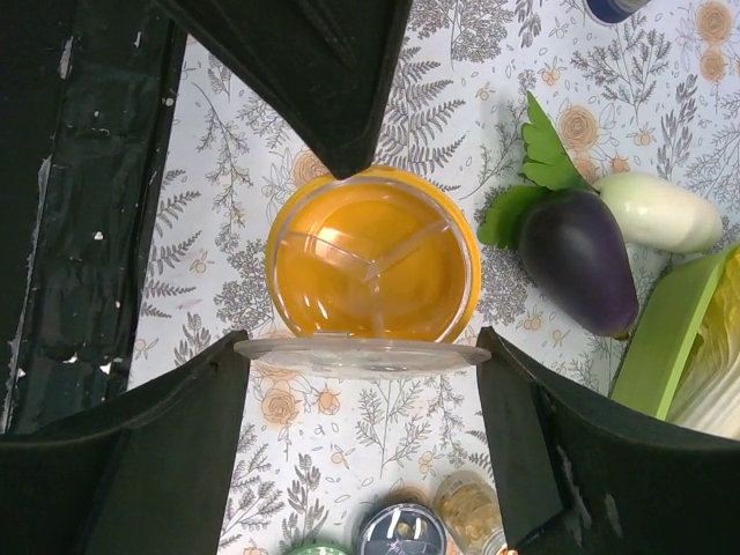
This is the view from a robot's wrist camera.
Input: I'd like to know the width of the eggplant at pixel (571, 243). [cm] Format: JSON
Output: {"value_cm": 6.9}
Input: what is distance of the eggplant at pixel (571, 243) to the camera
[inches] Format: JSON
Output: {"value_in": 13.1}
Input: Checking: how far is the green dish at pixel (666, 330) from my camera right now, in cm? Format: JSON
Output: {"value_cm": 36.8}
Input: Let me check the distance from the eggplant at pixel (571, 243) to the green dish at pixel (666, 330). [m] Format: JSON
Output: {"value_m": 0.122}
